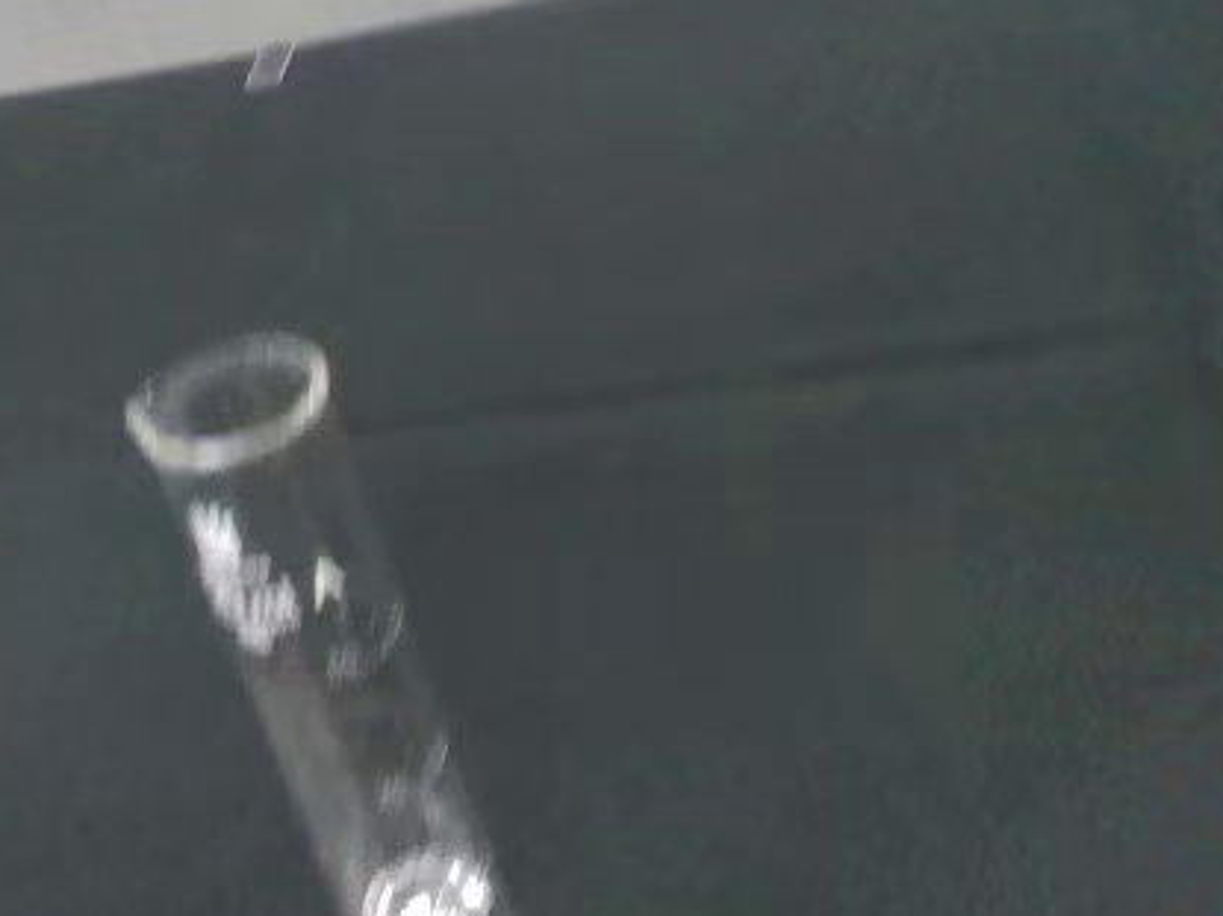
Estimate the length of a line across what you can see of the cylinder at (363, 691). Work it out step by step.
Real size ≈ 2.6 cm
Edge pixels: (263, 726), (425, 671)
Apparent size = √((425 − 263)² + (726 − 671)²) = 171 px
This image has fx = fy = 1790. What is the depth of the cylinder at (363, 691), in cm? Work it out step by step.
Distance from the camera = focal length × real size ÷ apparent size = 1790 × 2.6 ÷ 171 = 27.2 cm
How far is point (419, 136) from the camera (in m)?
0.758
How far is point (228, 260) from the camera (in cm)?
70.8
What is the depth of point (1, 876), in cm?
45.8
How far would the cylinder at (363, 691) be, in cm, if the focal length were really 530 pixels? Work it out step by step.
Distance from the camera = focal length × real size ÷ apparent size = 530 × 2.6 ÷ 171 = 8.1 cm
